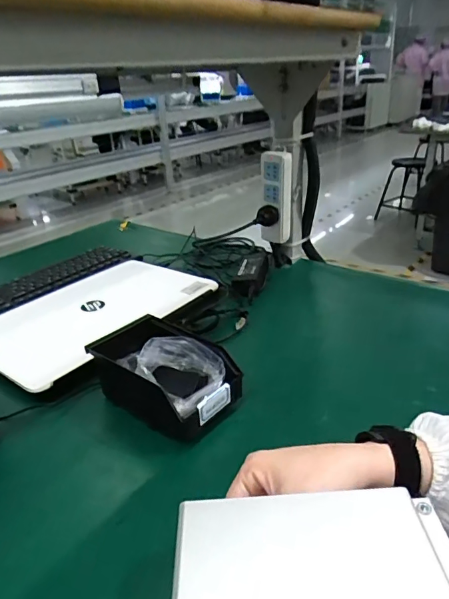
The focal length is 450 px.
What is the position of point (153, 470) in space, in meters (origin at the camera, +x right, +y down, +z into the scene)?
(-0.076, 0.183, 0.485)

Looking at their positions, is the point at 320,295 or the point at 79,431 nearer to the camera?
the point at 79,431

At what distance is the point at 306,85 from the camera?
77.0 centimetres

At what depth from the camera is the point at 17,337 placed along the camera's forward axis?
27.14 inches

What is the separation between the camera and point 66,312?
2.479 feet

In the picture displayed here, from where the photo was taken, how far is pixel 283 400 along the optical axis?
570mm

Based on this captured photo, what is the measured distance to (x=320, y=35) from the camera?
676 millimetres

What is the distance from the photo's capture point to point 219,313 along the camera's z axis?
2.436ft

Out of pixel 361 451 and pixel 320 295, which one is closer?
pixel 361 451

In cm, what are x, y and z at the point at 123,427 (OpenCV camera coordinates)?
(-12.1, 15.2, 54.2)

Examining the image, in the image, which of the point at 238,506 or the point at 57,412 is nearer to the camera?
the point at 238,506

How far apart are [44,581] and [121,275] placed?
0.545 m

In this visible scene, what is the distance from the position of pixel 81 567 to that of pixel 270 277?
628 millimetres

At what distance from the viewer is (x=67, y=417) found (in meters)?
0.555

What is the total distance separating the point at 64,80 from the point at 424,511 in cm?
41.5

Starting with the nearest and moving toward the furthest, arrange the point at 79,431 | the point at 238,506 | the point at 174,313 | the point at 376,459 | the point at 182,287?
the point at 238,506 < the point at 376,459 < the point at 79,431 < the point at 174,313 < the point at 182,287

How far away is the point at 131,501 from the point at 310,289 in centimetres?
52.8

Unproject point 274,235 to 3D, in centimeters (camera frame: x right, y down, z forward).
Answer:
(9.7, -12.4, 88.2)

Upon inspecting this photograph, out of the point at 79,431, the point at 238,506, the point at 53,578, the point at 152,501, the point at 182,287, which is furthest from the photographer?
the point at 182,287

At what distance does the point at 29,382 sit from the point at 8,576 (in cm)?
24.7

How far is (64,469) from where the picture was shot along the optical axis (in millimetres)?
494

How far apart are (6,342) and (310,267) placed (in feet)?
1.898

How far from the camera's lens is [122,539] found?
41.2 centimetres
